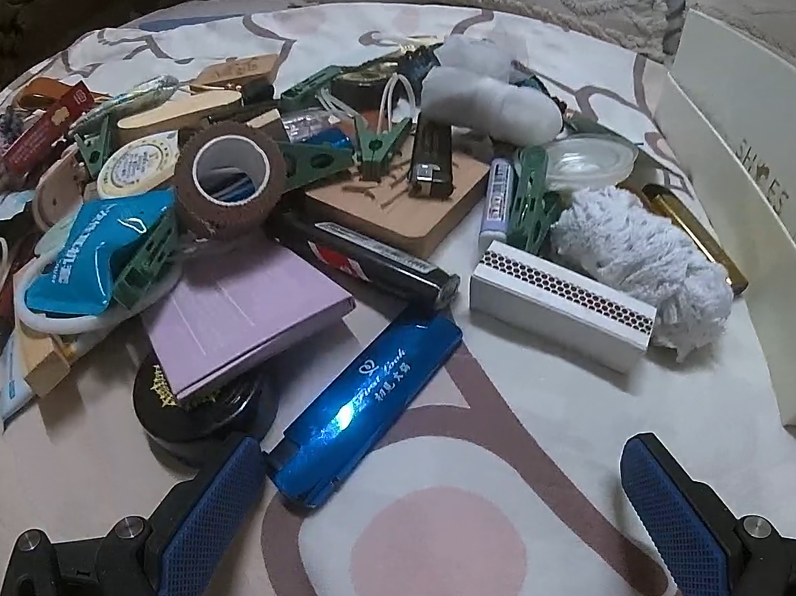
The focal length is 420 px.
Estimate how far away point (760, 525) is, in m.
0.06
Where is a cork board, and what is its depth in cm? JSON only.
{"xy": [404, 197], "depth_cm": 17.8}
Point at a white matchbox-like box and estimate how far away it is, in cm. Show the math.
Position in the image: (560, 306)
Endpoints: (474, 271), (648, 344)
Span in pixels = √((648 - 474)² + (344 - 271)²) = 189 px
Actual span ≈ 6.3 cm
Distance from the camera = focal length × actual span / span in pixels = 420 × 6.3 / 189 = 14.0 cm
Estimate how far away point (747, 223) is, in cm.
18.4
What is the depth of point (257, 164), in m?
0.14
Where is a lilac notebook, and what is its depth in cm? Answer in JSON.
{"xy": [248, 309], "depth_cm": 12.5}
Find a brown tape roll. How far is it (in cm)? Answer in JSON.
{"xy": [232, 180], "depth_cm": 13.7}
